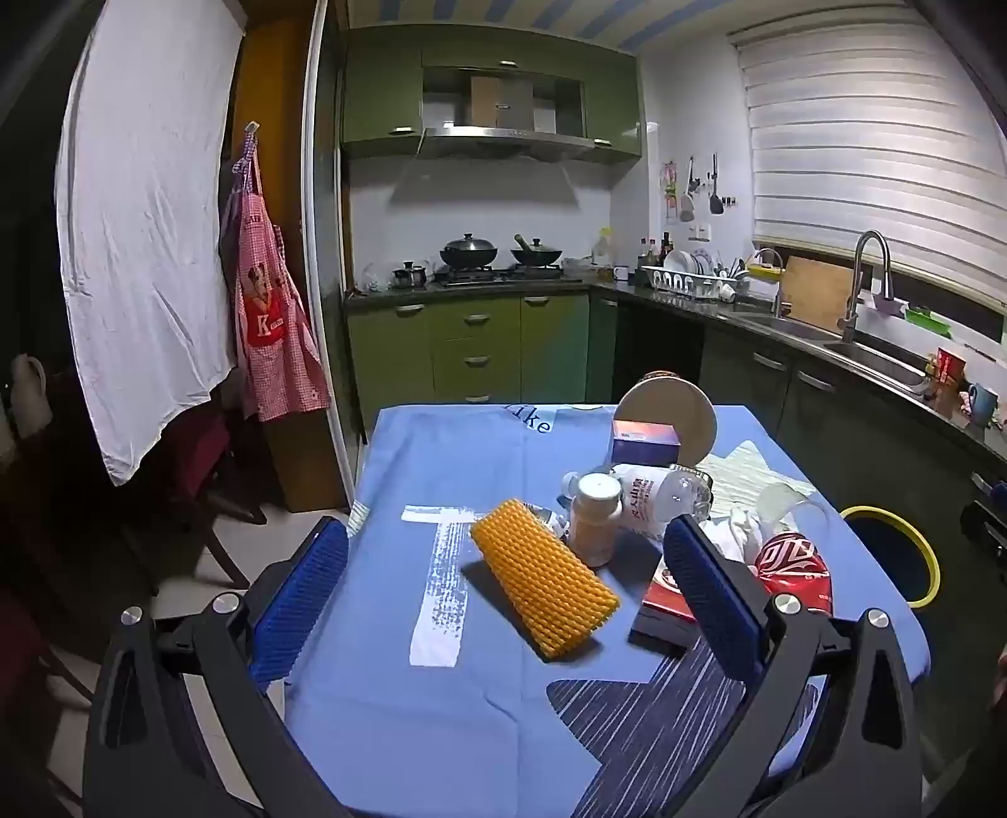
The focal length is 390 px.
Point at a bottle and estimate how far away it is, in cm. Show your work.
Location: (596, 509)
Edge pixels: (570, 514), (618, 525)
Size in the image = sqrt((618 - 570)**2 + (525 - 514)**2) = 49 px
True size ~ 4.4 cm
Depth = focal length * true size / size in the image = 390 * 4.4 / 49 = 35.0 cm
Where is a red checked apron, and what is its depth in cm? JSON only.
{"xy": [277, 353], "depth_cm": 116.1}
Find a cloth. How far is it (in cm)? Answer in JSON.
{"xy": [417, 677], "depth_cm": 24.3}
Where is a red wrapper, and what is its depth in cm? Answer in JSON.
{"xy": [788, 564], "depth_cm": 25.1}
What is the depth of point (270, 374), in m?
1.17
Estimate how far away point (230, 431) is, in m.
1.38
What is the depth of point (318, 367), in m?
1.26
